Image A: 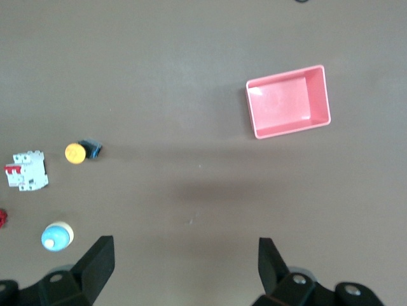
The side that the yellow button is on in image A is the left.
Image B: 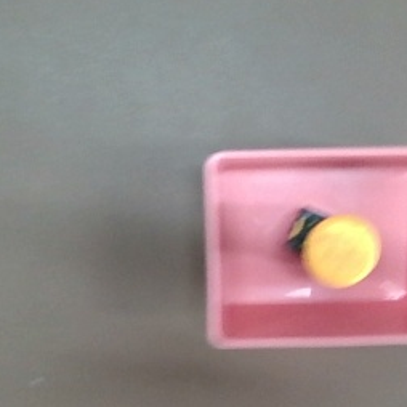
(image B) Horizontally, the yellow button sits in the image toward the right.
